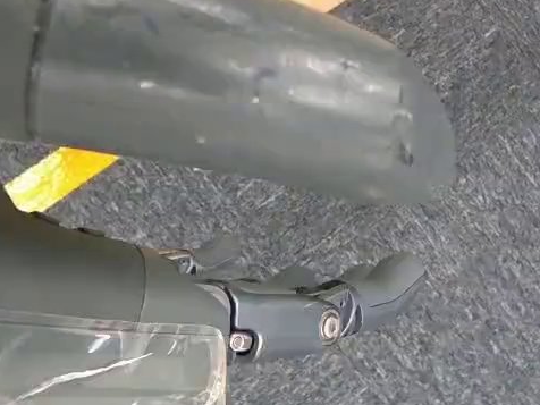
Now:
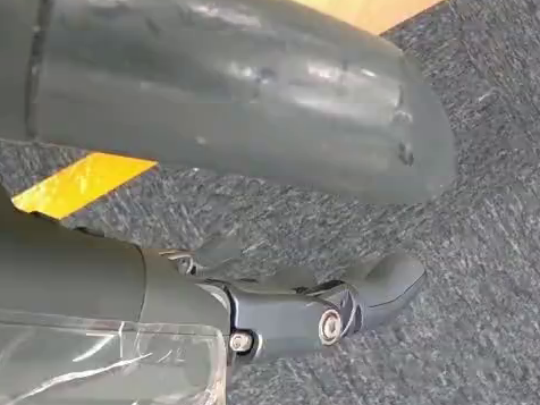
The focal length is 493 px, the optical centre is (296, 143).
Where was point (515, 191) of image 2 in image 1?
[528, 124]
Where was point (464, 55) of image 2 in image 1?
out of view
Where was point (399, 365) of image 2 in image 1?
[425, 303]
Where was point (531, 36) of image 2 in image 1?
out of view
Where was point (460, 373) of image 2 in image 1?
[485, 306]
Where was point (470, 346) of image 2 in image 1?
[493, 279]
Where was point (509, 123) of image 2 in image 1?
[517, 57]
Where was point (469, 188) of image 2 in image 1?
[481, 125]
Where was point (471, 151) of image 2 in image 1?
[481, 88]
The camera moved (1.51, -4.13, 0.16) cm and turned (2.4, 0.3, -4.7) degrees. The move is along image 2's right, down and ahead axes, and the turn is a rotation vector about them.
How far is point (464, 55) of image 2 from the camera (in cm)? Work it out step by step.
In image 1: out of view, so can't triangulate
Depth by eye ≈ 75.3 cm
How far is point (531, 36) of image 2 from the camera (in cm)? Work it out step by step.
In image 1: out of view, so can't triangulate
Depth by eye ≈ 77.0 cm
